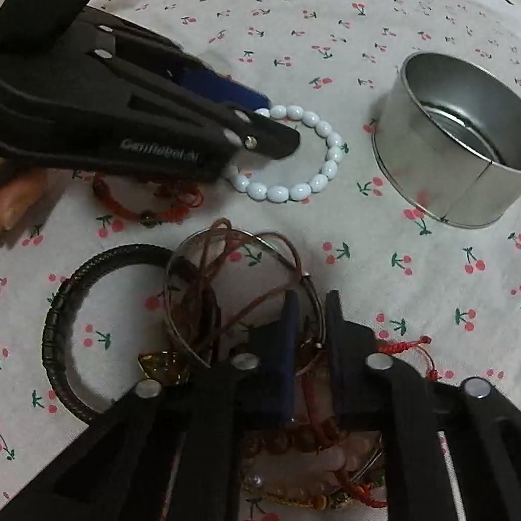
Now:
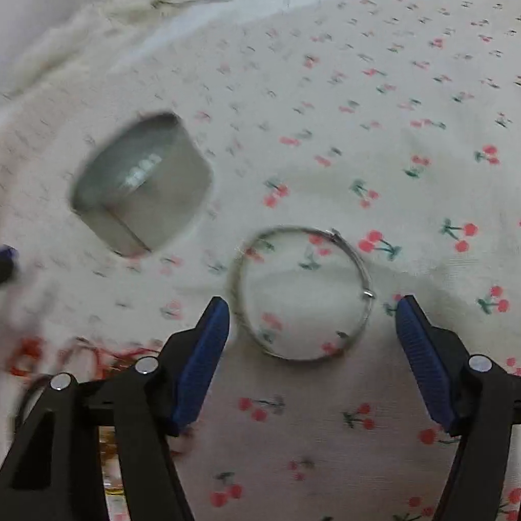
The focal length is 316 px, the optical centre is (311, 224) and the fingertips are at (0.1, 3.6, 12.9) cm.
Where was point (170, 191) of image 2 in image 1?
[500, 186]
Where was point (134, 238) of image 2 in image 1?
[450, 203]
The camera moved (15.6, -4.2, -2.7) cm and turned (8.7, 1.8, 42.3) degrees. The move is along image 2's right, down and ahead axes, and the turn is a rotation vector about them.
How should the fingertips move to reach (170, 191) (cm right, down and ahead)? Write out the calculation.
Match in image 1: (500, 186)
Lens distortion: too large to triangulate
Depth by eye ≈ 17.3 cm
Right of the camera ≈ -8.4 cm
Down from the camera ≈ -1.9 cm
From the fingertips = (right, down, depth) - fingertips = (-8.4, -1.9, 17.3) - (0.1, 3.6, 12.9) = (-8.5, -5.5, 4.4) cm
Would closing now pinch that exact spot? no
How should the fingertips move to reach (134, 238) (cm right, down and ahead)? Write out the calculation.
Match in image 1: (450, 203)
Lens distortion: too large to triangulate
Depth by eye ≈ 17.5 cm
Right of the camera ≈ -11.0 cm
Down from the camera ≈ 0.9 cm
From the fingertips = (right, down, depth) - fingertips = (-11.0, 0.9, 17.5) - (0.1, 3.6, 12.9) = (-11.1, -2.7, 4.6) cm
Would closing now pinch that exact spot? no
